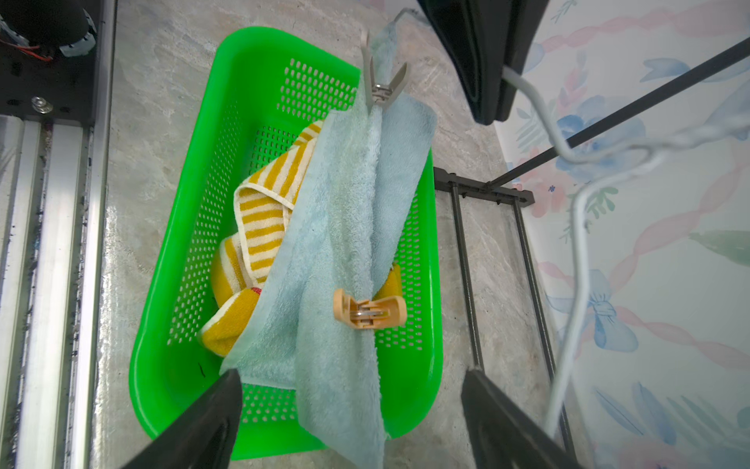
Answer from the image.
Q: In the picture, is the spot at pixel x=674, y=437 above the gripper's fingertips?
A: no
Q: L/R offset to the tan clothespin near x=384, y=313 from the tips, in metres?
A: 0.012 m to the right
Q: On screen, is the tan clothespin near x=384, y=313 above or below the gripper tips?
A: above
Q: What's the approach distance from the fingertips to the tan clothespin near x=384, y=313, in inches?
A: 1.7 in
